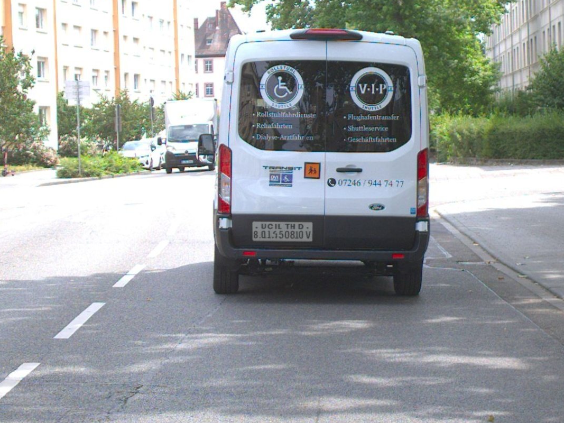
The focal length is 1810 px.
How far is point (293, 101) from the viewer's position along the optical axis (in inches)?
629

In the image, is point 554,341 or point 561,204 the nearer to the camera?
point 554,341

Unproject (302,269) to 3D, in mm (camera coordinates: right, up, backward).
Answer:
(192, -543, -16999)

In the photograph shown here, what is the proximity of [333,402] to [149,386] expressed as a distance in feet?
4.07

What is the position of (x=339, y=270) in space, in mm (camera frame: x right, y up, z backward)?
(535, -548, -17033)

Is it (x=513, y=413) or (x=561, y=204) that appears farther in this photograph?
(x=561, y=204)

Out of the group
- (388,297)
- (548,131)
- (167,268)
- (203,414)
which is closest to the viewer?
(203,414)

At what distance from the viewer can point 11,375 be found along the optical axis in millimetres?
11732

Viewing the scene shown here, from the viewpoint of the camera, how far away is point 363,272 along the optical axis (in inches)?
671

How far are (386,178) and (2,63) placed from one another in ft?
213

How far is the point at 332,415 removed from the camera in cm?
1010

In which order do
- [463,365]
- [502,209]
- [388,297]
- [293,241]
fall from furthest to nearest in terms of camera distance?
[502,209], [388,297], [293,241], [463,365]

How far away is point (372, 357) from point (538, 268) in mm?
8045

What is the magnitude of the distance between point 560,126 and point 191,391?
1736 inches

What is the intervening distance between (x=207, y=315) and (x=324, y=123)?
6.54ft

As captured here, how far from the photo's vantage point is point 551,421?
9.91m

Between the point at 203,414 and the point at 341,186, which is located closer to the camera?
the point at 203,414

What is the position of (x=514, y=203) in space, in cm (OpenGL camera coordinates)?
(405, 13, -3160)

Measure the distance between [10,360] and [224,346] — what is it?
5.32 ft

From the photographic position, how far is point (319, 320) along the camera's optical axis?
14938mm

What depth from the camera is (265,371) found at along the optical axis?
11831 mm

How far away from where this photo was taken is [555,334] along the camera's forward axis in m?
14.1

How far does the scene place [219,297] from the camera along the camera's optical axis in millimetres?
16881
